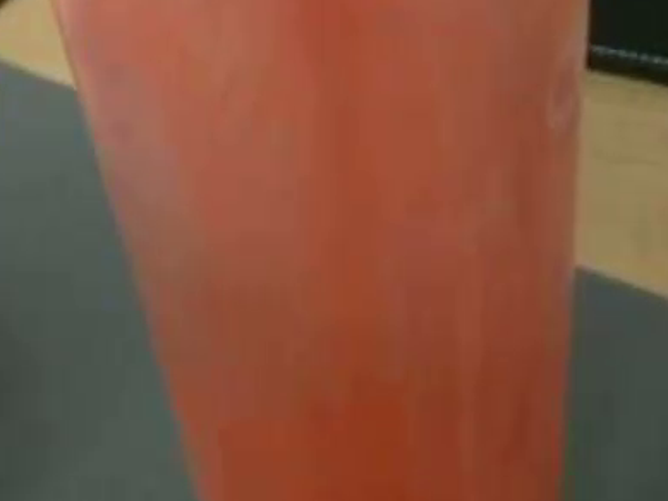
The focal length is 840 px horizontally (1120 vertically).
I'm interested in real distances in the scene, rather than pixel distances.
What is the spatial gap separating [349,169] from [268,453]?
0.04 meters

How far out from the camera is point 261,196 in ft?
0.30

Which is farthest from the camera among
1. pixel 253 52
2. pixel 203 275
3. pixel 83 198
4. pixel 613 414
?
pixel 83 198

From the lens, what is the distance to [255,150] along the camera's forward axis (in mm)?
88

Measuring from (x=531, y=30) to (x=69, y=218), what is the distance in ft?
1.03

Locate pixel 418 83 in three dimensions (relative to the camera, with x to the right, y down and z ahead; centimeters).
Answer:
(0.8, -1.3, 8.5)

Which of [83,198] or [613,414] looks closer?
[613,414]

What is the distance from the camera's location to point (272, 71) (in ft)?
0.27

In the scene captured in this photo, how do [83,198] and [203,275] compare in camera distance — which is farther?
[83,198]

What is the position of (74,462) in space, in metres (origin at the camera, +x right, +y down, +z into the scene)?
(-0.085, 0.052, 0.275)

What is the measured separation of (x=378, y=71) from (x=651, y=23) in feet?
1.02

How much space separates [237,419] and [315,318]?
0.02m

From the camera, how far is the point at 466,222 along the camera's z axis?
96mm

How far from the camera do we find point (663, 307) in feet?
0.91

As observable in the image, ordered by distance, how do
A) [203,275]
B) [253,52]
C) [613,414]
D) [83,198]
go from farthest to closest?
1. [83,198]
2. [613,414]
3. [203,275]
4. [253,52]

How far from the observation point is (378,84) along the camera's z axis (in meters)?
0.08

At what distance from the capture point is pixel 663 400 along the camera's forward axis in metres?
0.25

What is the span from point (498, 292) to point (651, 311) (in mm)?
191

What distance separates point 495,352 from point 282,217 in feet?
0.11

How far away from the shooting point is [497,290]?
10.5 cm

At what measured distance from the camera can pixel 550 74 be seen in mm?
96

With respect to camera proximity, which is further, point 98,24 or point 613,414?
point 613,414

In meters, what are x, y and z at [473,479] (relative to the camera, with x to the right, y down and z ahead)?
(0.018, 0.023, 0.118)
